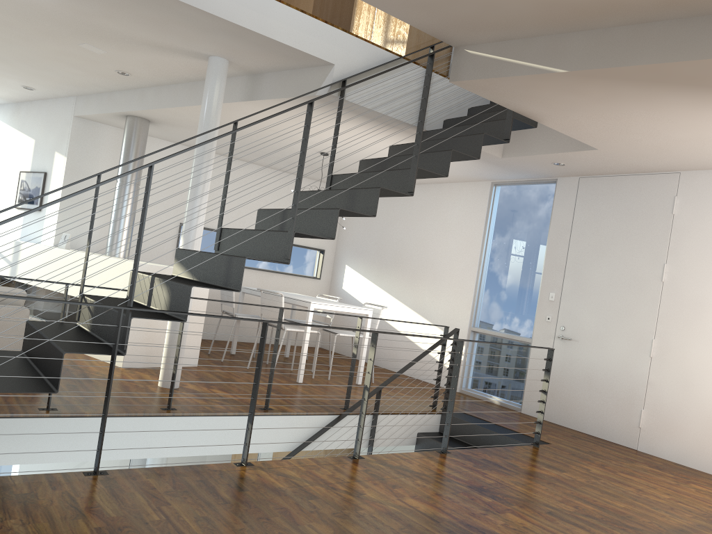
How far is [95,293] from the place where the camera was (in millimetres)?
5213

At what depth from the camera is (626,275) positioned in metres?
5.04

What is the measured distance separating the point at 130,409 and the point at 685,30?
3555 millimetres

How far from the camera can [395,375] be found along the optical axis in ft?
15.6

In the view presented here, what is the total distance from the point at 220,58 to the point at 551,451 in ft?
11.9

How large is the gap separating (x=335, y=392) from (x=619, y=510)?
2.59 metres

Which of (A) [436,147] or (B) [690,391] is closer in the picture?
(A) [436,147]

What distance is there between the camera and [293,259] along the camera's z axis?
8.13 m

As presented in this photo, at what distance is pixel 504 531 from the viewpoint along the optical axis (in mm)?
2645

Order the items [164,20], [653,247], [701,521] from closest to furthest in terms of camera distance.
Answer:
1. [701,521]
2. [164,20]
3. [653,247]

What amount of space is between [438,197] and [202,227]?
324cm

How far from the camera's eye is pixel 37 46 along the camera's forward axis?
485cm

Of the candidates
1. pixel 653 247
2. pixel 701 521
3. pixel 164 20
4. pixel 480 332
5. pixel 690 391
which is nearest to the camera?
pixel 701 521

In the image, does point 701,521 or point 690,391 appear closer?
point 701,521

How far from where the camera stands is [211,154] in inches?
175

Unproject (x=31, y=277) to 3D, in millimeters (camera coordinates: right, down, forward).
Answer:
(-3105, -58, 5901)

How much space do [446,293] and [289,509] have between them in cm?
439

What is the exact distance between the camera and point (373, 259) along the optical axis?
773 cm

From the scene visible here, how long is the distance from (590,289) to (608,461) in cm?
157

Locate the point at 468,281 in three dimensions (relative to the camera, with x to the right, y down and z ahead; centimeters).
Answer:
(117, -2, 641)

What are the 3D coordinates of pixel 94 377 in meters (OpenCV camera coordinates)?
(-1.87, 0.67, 4.41)

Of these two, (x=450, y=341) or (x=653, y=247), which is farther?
(x=450, y=341)

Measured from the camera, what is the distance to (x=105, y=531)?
2078 millimetres
